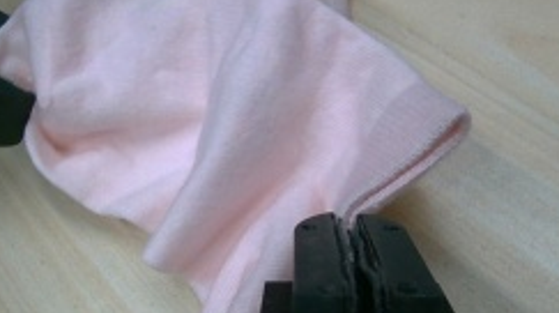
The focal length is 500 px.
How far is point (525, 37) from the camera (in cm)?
14.8
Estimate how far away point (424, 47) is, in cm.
15.5
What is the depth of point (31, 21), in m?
0.147
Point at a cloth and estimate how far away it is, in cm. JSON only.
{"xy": [231, 118], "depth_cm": 11.0}
